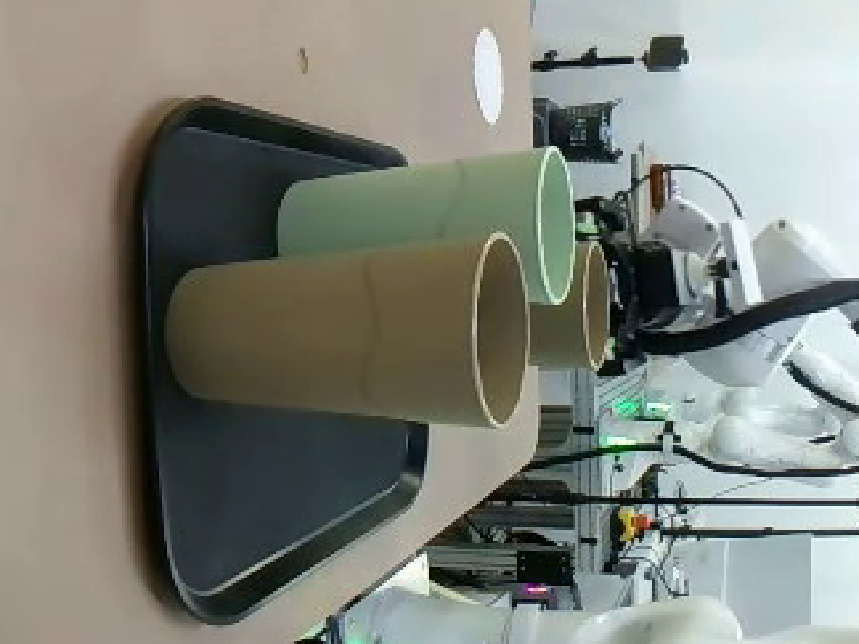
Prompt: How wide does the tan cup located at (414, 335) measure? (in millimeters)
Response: Best guess: 69 millimeters.

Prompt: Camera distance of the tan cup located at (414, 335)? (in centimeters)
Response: I'd estimate 38.2 centimeters.

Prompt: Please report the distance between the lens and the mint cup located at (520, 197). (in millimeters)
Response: Its depth is about 475 millimeters.

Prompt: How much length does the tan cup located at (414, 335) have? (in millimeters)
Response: I'd say 168 millimeters.

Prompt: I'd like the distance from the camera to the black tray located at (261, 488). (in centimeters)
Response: Depth: 51.2 centimeters.

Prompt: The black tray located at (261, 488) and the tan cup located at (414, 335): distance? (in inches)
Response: Around 7.2 inches.

